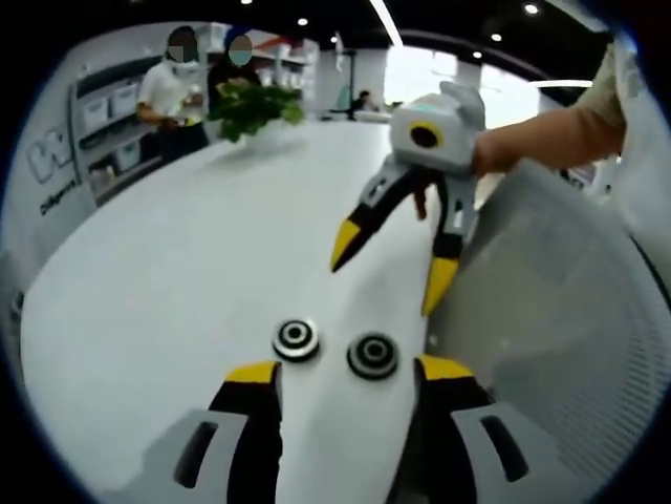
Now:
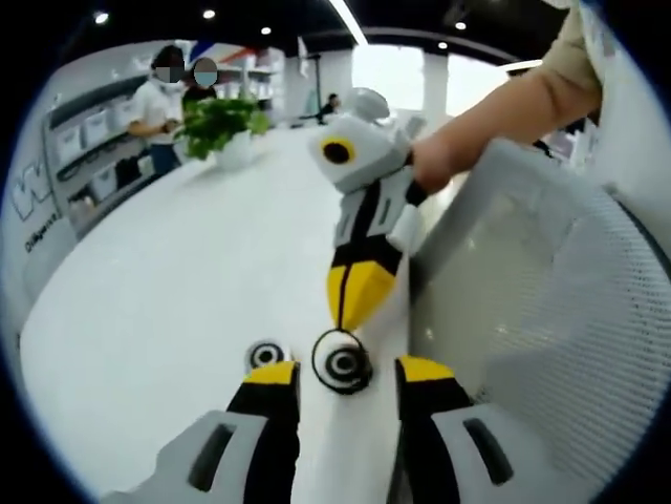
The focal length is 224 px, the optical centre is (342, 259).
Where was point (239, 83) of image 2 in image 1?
[271, 71]
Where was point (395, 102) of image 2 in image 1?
hidden
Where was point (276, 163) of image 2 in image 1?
[307, 153]
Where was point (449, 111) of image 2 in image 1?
hidden
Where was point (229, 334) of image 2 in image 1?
[257, 312]
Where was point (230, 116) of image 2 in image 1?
[266, 102]
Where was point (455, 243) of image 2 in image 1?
[478, 251]
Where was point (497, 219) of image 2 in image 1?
[519, 234]
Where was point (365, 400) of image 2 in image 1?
[385, 386]
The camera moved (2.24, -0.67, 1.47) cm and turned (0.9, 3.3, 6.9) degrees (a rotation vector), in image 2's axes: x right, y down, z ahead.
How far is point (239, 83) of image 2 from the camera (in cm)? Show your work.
Match in image 1: (271, 71)
Lens distortion: too large to triangulate
Depth ≈ 213.2 cm
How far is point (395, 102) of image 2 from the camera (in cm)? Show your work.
Match in image 1: hidden, so can't triangulate
Depth ≈ 332.0 cm
